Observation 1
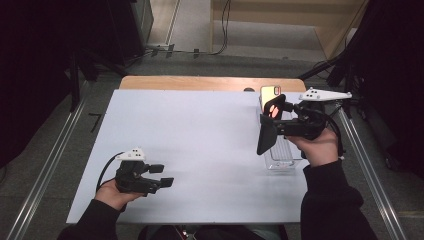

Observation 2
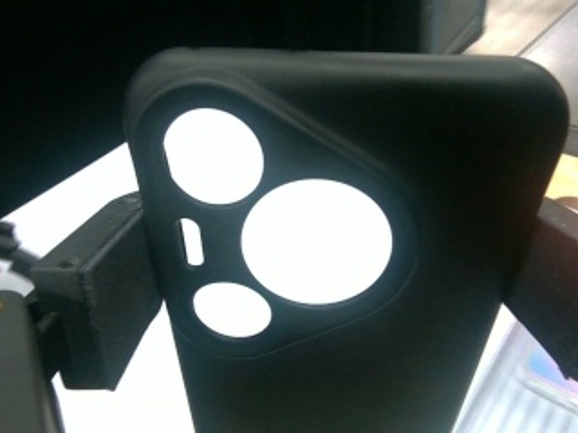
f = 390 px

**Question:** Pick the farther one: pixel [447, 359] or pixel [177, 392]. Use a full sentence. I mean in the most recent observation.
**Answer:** As for pixel [447, 359] and pixel [177, 392], the farther away is pixel [177, 392].

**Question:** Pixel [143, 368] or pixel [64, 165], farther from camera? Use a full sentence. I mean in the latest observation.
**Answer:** Between pixel [64, 165] and pixel [143, 368], the one that lies farther from the camera is pixel [64, 165].

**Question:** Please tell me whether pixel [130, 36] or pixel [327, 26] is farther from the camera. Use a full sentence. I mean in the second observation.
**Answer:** Depth comparison of pixel [130, 36] and pixel [327, 26]: the farther is pixel [327, 26].

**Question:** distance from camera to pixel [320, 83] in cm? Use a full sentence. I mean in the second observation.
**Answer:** The depth of pixel [320, 83] is 6.8 cm.

